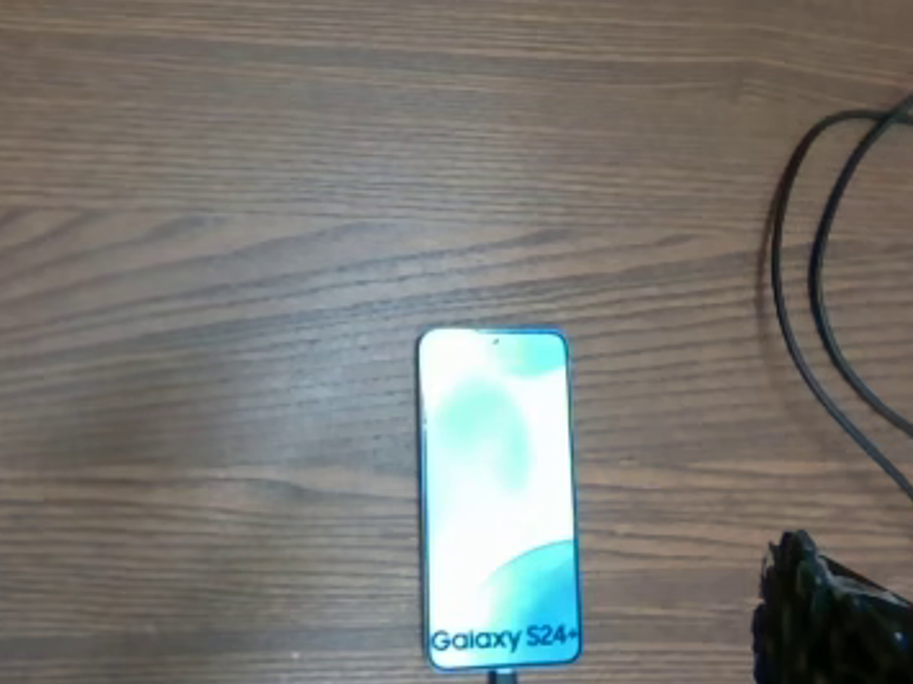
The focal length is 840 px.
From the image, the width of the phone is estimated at 7.4 cm.
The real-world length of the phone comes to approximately 15.7 cm.
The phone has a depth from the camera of 40.6 cm.
